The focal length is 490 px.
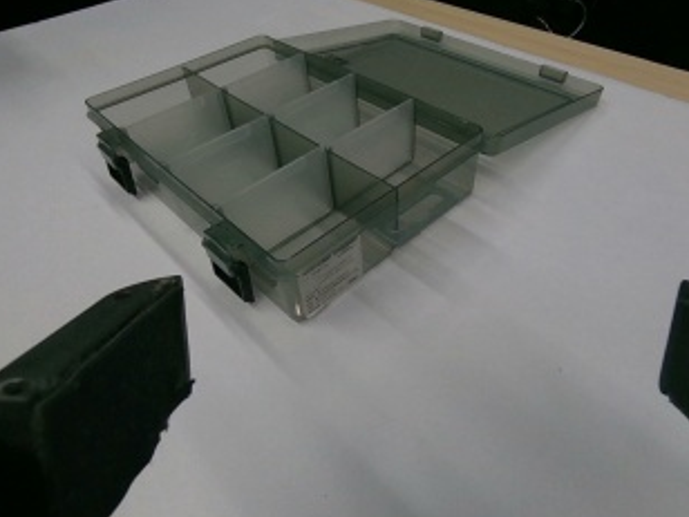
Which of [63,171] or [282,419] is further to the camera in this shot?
[63,171]

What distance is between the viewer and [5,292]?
251 mm

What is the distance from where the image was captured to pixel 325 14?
1.563 feet

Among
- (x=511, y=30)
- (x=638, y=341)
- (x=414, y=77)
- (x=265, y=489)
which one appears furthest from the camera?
(x=511, y=30)

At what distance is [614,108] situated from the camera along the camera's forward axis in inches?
12.55

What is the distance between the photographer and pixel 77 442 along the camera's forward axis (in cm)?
6.2

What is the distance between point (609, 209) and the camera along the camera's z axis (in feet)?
0.83

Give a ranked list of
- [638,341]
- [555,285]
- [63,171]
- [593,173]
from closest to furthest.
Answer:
1. [638,341]
2. [555,285]
3. [593,173]
4. [63,171]

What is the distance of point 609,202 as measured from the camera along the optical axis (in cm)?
25.5

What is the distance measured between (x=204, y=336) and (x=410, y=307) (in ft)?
0.30

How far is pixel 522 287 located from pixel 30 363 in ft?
0.66

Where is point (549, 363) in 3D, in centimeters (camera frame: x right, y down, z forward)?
(8.3, 4.3, 19.3)

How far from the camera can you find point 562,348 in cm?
19.8

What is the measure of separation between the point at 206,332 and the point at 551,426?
0.15 m

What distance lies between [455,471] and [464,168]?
0.14m

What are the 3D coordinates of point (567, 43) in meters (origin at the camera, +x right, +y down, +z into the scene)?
(0.192, -0.185, 0.405)

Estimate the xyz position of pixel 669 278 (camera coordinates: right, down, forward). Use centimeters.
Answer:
(15.2, 0.9, 21.6)

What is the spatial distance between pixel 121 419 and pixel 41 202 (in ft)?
0.92

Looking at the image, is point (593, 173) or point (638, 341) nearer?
point (638, 341)

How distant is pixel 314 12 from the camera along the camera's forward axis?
0.48 meters

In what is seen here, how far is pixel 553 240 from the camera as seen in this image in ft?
0.79

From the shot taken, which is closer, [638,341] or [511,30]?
[638,341]

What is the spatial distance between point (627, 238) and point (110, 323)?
0.793 ft
